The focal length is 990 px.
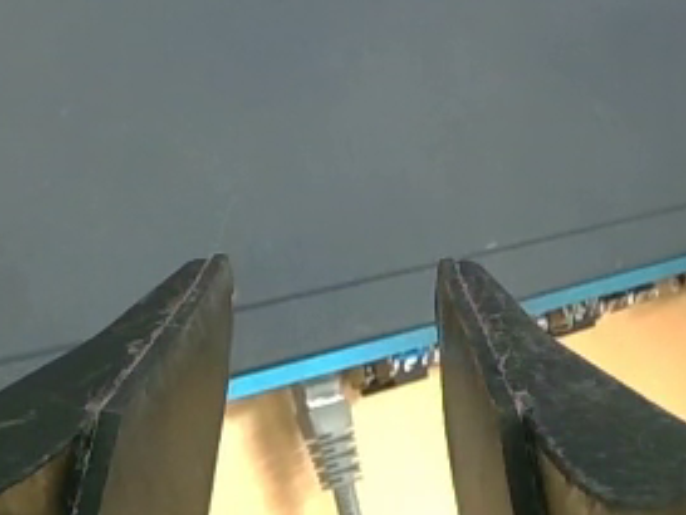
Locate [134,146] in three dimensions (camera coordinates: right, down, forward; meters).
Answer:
(-0.051, -0.027, 0.242)

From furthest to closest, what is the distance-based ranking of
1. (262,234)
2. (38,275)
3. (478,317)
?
(262,234) > (38,275) > (478,317)

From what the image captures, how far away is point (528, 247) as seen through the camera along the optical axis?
291 millimetres

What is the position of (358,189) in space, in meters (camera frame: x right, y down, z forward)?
(0.004, -0.019, 0.269)

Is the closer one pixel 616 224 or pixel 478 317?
pixel 478 317

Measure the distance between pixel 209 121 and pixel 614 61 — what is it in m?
0.15

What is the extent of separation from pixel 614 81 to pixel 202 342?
0.24 metres

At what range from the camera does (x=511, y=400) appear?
0.294 ft

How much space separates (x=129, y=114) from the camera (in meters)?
0.24

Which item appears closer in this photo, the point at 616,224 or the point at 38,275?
the point at 38,275

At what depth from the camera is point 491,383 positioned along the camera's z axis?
0.311 ft

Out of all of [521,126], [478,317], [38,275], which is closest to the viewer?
[478,317]

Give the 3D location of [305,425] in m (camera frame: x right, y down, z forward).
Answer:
(-0.010, 0.044, 0.267)

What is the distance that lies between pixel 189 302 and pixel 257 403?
0.549 feet

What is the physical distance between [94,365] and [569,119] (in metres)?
0.24

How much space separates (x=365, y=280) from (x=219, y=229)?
42 millimetres

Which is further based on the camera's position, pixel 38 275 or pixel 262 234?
pixel 262 234

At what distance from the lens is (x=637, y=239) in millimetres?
313

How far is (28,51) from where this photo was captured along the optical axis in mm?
236

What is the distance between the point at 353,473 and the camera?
270 millimetres

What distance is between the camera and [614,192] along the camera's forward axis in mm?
315

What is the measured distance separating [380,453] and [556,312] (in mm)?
68

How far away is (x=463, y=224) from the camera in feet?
0.93
